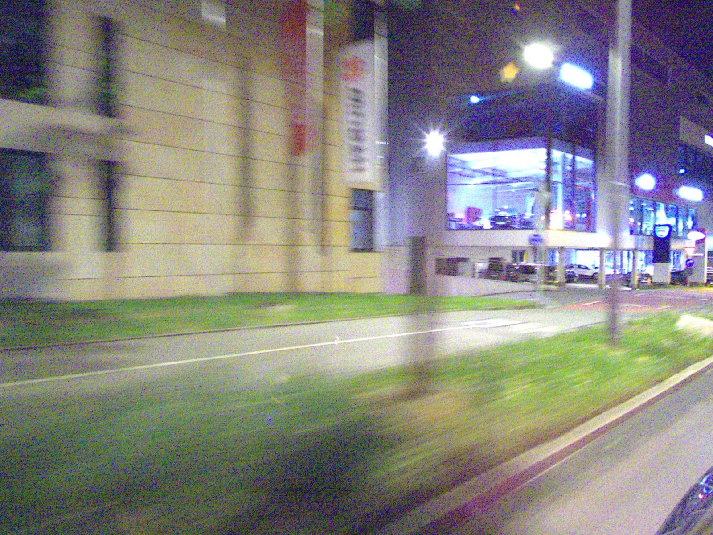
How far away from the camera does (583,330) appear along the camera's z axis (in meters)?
8.45

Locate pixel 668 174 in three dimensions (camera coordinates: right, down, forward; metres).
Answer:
(26.51, -7.55, 37.56)

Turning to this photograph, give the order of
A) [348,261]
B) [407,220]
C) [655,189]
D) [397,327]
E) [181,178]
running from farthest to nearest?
1. [655,189]
2. [407,220]
3. [348,261]
4. [181,178]
5. [397,327]

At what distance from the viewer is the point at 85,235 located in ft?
35.7

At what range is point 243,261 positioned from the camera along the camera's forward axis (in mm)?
13543

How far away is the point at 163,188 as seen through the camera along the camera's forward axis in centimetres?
1198

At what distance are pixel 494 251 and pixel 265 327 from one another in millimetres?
37868

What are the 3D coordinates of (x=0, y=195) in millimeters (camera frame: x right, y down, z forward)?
(-8030, -1556, 9927)

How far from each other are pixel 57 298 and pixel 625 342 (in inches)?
449

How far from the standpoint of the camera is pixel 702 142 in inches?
1691

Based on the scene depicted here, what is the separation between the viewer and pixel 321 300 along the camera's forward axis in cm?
1030

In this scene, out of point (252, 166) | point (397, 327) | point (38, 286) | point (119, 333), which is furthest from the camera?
point (252, 166)

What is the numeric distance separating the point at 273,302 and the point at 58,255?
5.48 meters

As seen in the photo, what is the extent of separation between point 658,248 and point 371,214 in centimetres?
2319

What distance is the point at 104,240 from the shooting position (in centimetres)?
1167

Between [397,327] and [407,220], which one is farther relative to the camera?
[407,220]

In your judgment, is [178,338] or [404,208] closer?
[178,338]

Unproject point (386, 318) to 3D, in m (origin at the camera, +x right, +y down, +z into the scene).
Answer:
(0.68, 1.11, 10.08)

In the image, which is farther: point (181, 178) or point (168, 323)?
point (181, 178)

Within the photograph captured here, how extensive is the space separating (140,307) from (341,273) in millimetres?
8584

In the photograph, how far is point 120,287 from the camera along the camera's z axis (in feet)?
37.4

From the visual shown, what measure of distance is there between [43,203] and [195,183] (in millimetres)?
3670

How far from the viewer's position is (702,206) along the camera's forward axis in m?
44.1
